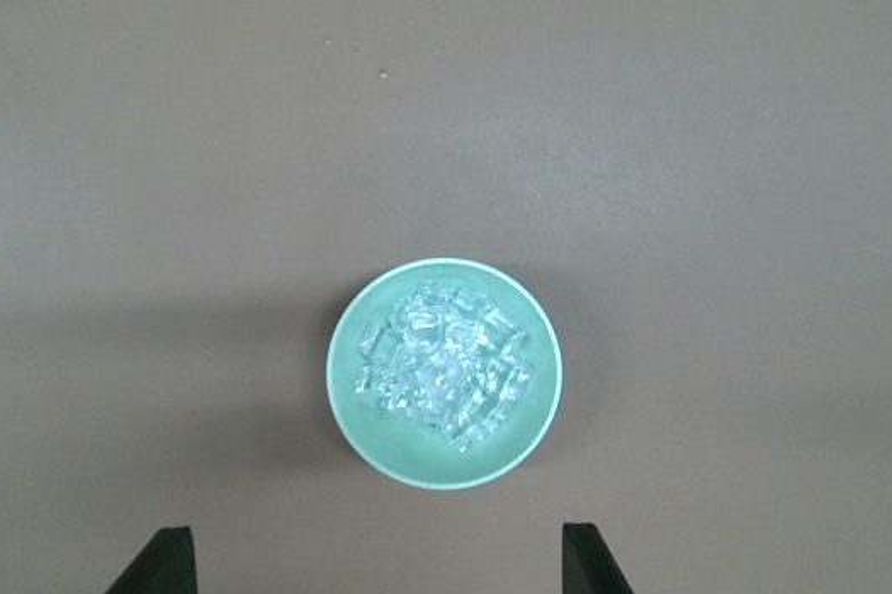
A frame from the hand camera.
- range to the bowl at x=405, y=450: 39.9 cm.
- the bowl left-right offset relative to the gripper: Right: 0.3 cm.
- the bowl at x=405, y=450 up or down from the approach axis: Down.
